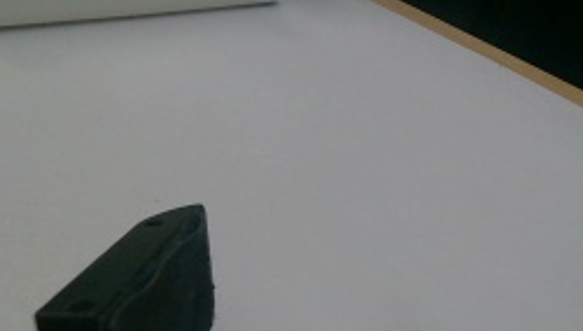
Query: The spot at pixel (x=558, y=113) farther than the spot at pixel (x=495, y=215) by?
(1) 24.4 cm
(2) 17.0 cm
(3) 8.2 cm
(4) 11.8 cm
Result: (4)
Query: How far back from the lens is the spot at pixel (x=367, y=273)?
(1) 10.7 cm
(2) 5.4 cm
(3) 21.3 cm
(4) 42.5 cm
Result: (3)
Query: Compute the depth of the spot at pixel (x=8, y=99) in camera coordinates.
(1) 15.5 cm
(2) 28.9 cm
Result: (2)
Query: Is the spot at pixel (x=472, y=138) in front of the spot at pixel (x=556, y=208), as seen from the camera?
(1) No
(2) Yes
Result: (1)
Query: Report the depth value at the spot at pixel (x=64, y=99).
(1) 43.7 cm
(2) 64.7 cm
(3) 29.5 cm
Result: (3)
